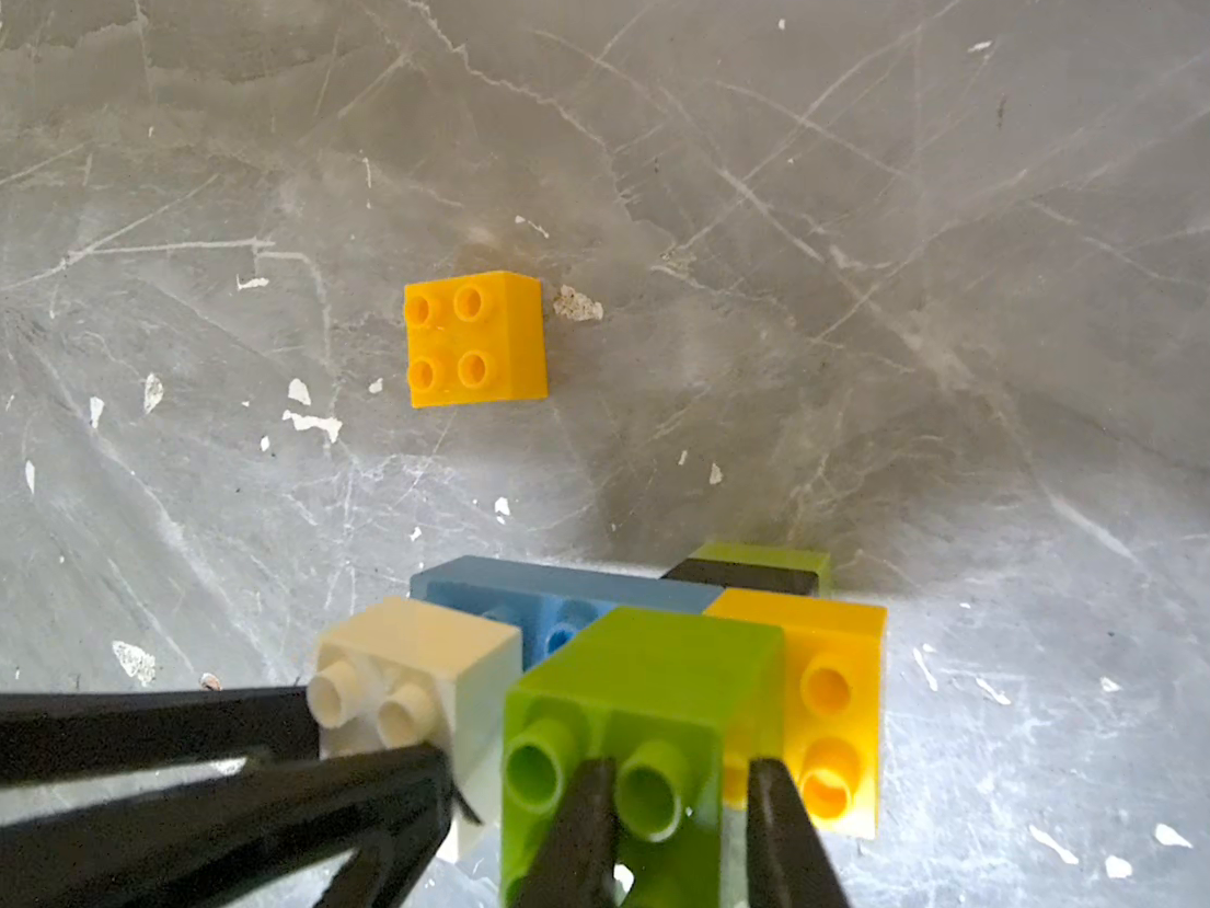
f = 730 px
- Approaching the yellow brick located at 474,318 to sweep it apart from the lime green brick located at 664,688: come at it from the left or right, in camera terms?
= right
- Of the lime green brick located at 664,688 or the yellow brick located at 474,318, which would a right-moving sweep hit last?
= the lime green brick
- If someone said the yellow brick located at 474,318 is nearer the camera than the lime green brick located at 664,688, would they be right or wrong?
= wrong
